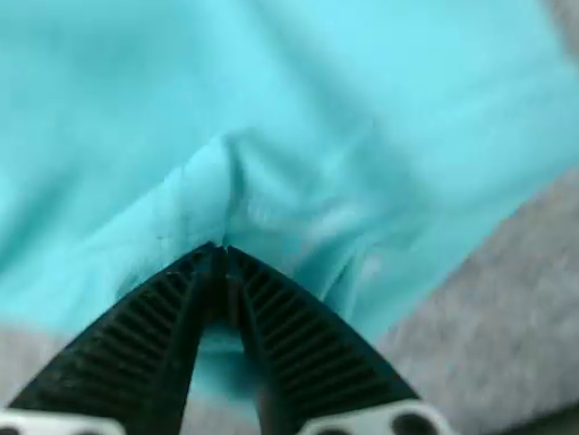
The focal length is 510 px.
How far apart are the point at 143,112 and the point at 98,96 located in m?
0.013

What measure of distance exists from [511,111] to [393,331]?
0.084 m

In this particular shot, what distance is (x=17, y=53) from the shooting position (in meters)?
0.129

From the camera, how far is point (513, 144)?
0.147 meters

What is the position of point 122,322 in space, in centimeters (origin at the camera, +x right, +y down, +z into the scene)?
(-3.3, 2.1, 10.1)

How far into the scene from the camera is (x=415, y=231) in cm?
15.6

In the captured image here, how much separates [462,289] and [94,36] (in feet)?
0.453

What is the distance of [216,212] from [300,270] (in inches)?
1.24

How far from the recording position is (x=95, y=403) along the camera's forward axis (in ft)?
0.271

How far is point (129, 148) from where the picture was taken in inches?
5.62

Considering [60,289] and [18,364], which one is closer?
[60,289]

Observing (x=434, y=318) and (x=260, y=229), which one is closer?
(x=260, y=229)

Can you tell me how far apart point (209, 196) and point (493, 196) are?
0.271 feet

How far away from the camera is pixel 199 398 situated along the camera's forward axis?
0.193 m

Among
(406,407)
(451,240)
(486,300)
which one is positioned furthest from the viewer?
(486,300)

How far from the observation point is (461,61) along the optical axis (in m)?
0.137

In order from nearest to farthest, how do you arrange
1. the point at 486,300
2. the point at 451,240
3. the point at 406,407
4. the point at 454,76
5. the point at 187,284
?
the point at 406,407
the point at 187,284
the point at 454,76
the point at 451,240
the point at 486,300

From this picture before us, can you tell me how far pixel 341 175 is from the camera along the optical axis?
148 millimetres

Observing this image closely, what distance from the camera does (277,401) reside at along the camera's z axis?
86mm

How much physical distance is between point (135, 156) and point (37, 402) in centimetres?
7.8

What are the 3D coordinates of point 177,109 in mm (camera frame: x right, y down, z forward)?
(-31, -30, 139)

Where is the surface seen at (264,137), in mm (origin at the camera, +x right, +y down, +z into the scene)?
(-7, -22, 143)
